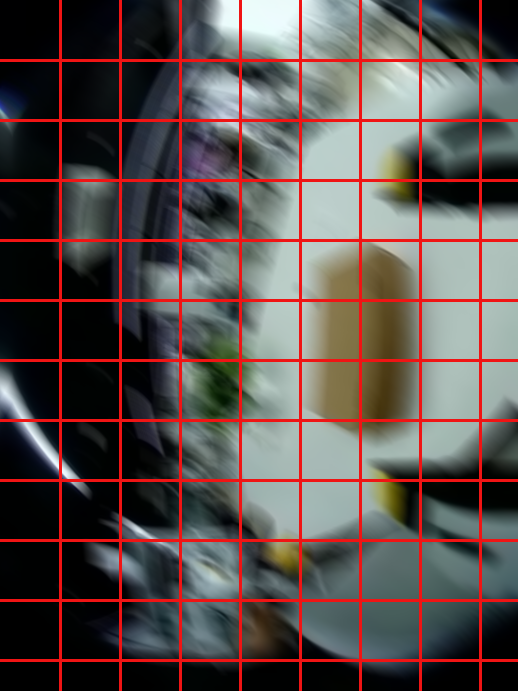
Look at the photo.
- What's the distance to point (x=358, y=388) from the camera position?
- Approx. 0.318 metres.
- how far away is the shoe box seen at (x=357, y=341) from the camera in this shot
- Approx. 0.330 metres.
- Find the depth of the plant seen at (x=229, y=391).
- Approx. 0.826 metres.
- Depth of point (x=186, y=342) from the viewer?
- Approx. 6.186 metres.
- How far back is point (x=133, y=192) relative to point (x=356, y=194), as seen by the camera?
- Approx. 2.392 metres.
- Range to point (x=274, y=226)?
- Approx. 1.064 metres.
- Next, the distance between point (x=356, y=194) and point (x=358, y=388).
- Approx. 0.464 metres.
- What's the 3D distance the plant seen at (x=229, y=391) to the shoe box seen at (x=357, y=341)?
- Approx. 0.614 metres.
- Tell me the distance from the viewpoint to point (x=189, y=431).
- Approx. 5.956 metres.
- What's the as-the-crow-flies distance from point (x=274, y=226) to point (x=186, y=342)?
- Approx. 5.804 metres.
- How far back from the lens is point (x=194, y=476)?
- Approx. 5.517 metres.
